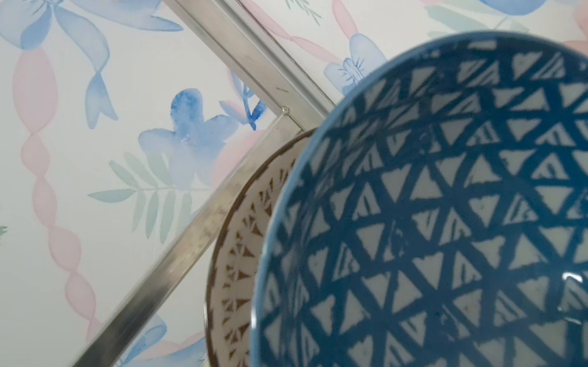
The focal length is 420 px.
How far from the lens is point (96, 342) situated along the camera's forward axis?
173 millimetres

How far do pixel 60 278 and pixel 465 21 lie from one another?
49.4 centimetres

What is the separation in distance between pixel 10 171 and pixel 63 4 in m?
0.18

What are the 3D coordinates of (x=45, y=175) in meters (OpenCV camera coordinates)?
(-0.274, -0.010, 0.511)

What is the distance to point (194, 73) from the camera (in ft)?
1.82

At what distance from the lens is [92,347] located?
0.565ft

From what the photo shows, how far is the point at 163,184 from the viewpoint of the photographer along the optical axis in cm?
54.9

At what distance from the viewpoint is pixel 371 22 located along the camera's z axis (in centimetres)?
36.4

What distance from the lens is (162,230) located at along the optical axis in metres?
0.55

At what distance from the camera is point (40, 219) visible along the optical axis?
1.677 ft

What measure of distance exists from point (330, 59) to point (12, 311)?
0.43 metres

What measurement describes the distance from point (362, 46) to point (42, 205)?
38.9 centimetres

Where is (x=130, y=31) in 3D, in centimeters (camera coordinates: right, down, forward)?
(-19.4, -17.4, 53.1)

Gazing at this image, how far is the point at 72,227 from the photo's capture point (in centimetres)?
52.1

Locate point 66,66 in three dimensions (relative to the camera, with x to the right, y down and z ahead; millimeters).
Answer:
(-255, -126, 513)

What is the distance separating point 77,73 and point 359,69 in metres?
0.32

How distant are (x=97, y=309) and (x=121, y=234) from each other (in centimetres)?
8.5

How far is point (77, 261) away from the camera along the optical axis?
524mm
